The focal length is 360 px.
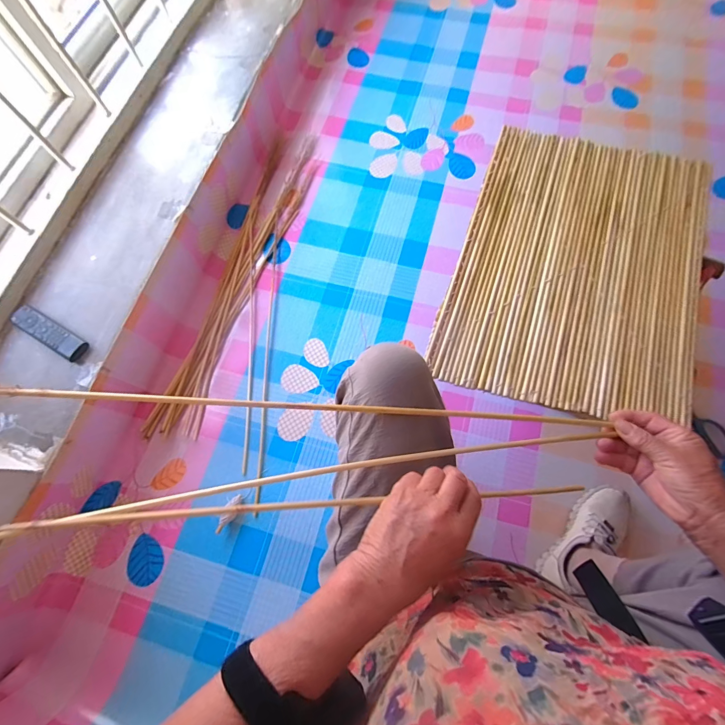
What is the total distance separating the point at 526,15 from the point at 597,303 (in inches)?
43.50

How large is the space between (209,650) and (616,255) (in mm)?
954

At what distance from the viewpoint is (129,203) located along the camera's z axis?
2.584ft

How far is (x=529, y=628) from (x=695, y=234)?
1.975 feet

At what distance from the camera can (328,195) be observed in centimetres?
95.2

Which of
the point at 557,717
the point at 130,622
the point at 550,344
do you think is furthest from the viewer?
the point at 130,622

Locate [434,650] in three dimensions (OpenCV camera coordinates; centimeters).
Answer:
(4.8, 19.2, 23.4)

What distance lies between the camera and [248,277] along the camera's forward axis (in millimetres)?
870

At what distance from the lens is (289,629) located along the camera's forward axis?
0.256m

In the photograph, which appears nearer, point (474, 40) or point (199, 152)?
point (199, 152)

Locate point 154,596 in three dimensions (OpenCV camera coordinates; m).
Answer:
(-0.385, 0.436, 0.671)

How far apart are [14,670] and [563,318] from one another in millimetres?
1114

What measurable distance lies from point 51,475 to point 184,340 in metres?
0.363

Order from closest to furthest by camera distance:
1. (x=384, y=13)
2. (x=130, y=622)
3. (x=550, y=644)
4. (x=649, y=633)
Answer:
(x=550, y=644) < (x=649, y=633) < (x=130, y=622) < (x=384, y=13)

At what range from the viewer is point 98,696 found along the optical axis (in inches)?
23.80

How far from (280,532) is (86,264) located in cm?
65.8

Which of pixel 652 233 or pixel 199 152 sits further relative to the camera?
pixel 199 152

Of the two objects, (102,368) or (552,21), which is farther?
(552,21)

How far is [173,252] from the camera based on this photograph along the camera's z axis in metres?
0.759

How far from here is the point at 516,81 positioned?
1.021 meters

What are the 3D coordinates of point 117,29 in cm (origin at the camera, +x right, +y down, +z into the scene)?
(-52.1, -71.0, 80.5)

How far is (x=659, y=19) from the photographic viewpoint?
1085 millimetres

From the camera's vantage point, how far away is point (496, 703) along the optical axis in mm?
190
